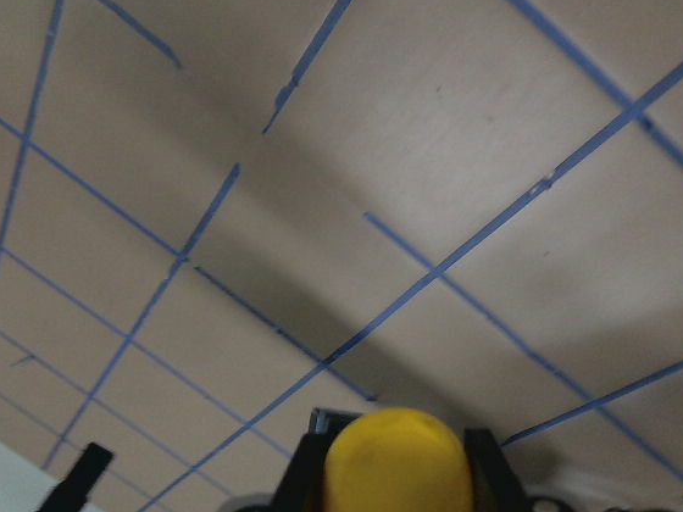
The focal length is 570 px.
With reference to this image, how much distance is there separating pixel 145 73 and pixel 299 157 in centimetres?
17.9

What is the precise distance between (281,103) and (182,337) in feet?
1.433

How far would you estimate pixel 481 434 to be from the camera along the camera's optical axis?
15.1 centimetres

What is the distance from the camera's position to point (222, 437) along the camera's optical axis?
3.259 ft

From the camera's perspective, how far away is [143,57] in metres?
0.576

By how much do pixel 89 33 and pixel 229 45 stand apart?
0.158 m

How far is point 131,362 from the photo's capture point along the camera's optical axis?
0.938m

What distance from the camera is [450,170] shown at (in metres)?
0.543

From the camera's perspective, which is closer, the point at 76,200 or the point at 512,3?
the point at 512,3

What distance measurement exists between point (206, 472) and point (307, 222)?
0.681 m

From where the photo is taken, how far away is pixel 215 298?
2.526 ft

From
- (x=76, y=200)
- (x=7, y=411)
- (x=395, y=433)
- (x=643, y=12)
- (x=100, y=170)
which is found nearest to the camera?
(x=395, y=433)

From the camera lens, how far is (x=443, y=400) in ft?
2.450

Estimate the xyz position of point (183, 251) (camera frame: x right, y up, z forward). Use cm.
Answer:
(-20.3, 0.5, 73.4)

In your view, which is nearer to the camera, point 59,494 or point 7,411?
point 59,494

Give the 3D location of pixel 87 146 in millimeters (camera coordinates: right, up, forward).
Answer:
(-300, 129, 674)

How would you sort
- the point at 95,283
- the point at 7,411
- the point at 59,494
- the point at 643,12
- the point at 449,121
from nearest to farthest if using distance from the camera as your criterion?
the point at 59,494 → the point at 643,12 → the point at 449,121 → the point at 95,283 → the point at 7,411

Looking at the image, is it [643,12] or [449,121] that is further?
[449,121]

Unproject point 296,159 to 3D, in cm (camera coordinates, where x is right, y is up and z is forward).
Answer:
(-4.6, 10.1, 59.1)

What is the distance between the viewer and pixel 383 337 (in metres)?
0.711

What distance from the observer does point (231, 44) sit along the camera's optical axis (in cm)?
53.6

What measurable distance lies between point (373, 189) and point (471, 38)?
0.178 metres

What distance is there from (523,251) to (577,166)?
0.348 feet
